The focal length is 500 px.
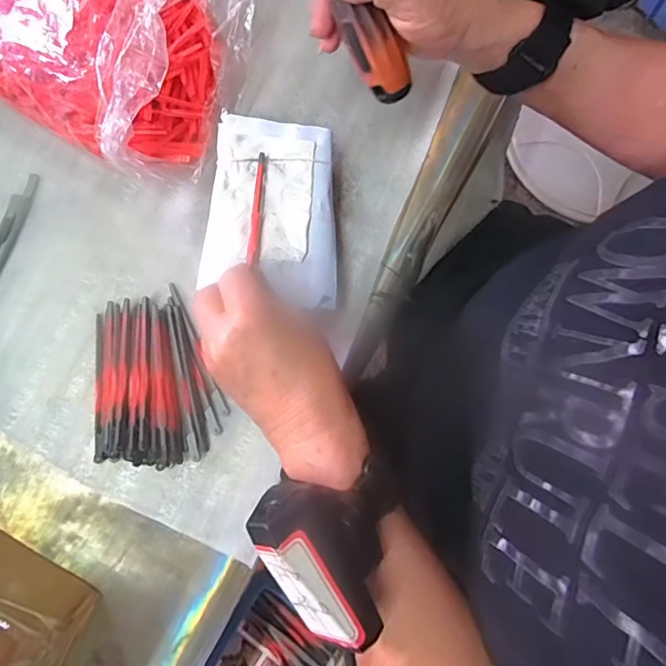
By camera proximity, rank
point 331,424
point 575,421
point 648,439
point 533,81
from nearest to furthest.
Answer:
point 648,439
point 575,421
point 331,424
point 533,81

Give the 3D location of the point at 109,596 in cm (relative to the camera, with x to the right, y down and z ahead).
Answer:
(-15.5, 17.4, 35.4)

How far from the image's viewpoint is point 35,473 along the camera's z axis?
348 mm

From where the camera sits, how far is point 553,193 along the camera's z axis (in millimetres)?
927

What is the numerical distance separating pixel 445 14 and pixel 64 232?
30.4 cm

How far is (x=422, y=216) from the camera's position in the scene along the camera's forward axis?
390mm

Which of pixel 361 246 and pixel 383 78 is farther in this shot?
pixel 361 246

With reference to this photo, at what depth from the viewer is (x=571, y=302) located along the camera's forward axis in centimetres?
25.1

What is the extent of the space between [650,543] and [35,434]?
1.153ft

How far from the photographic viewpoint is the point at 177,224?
36.0 cm

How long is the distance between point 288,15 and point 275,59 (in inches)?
1.57

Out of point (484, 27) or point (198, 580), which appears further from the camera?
point (198, 580)

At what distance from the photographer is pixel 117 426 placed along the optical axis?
337 mm

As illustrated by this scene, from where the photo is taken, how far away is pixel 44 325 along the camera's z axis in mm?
349

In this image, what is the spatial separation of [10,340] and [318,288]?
0.757 ft

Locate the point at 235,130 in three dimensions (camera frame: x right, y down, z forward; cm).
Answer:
(-7.0, -14.6, 32.8)

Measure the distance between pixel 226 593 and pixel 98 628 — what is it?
0.09 metres

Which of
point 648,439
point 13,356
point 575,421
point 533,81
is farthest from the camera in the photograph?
point 13,356

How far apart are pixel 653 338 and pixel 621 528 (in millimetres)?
71

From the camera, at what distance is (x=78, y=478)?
0.35 m

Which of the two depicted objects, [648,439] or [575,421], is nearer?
[648,439]

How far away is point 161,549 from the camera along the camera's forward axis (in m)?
0.36

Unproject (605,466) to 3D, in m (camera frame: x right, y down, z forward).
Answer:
(0.101, 0.047, 0.216)
